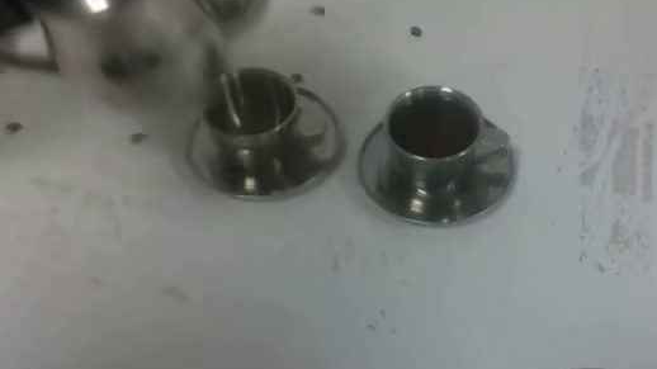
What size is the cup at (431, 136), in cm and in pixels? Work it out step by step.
Real span ≈ 6.4 cm
Edge pixels: (395, 100), (473, 178)
Span in the image = √((473 − 395)² + (178 − 100)²) = 110 px
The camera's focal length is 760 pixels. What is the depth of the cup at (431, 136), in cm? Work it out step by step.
Depth = focal length × real span ÷ span in the image = 760 × 6.4 ÷ 110 = 44.2 cm
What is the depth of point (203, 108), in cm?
44.5
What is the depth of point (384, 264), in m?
0.425
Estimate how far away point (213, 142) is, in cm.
45.8
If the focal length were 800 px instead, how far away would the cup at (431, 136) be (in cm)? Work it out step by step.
Depth = focal length × real span ÷ span in the image = 800 × 6.4 ÷ 110 = 46.5 cm
